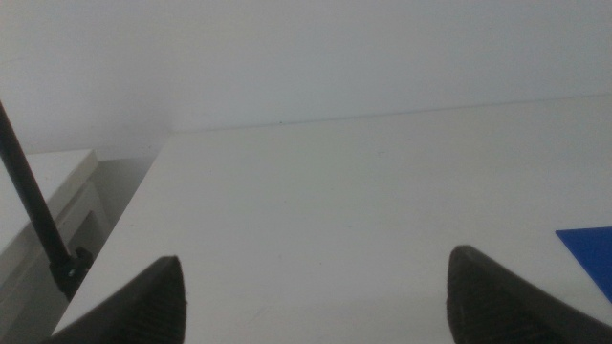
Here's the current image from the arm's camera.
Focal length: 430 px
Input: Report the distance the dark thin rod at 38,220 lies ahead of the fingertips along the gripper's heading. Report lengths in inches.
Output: The dark thin rod at 38,220 is 11.2 in ahead.
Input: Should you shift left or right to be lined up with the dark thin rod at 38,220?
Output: For the dark thin rod at 38,220, it's left.
